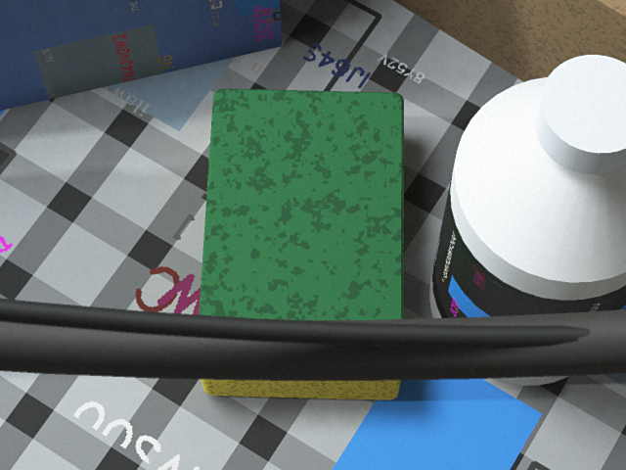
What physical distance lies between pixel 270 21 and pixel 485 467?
18.8 cm

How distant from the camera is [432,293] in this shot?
48.5 centimetres

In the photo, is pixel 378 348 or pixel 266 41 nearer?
pixel 378 348

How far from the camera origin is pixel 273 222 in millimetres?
473

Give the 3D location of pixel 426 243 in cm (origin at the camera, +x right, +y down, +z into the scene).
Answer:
(4.3, 0.3, 50.6)

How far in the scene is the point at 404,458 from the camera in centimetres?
47.4

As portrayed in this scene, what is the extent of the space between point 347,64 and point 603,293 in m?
0.176

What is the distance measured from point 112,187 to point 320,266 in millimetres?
98

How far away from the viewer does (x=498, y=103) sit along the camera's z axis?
406 mm

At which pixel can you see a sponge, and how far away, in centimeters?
(304,218), 47.3 centimeters

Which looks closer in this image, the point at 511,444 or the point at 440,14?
the point at 511,444

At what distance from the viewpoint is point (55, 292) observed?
0.499 metres

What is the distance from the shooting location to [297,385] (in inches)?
18.36

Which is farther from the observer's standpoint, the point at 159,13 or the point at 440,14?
the point at 440,14

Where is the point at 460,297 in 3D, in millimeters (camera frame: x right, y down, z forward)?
(49, 21, 443)

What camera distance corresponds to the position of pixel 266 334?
0.655 ft

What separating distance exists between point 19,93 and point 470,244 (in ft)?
0.679

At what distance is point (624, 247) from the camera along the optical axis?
0.386m
